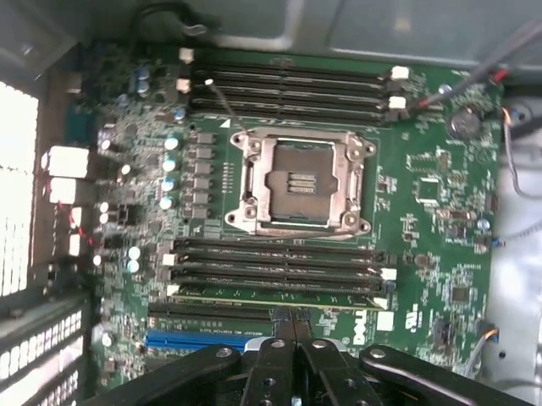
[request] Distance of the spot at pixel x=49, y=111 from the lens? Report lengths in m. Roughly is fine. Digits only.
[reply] 0.21
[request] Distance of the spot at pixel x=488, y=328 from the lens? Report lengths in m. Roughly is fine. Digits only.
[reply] 0.24
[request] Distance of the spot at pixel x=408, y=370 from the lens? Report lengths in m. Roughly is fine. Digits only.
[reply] 0.09
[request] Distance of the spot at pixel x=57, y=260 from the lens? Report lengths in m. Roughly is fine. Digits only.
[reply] 0.22
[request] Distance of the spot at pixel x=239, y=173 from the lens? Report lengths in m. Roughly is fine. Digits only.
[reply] 0.24
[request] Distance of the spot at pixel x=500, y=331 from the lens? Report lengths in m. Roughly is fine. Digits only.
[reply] 0.25
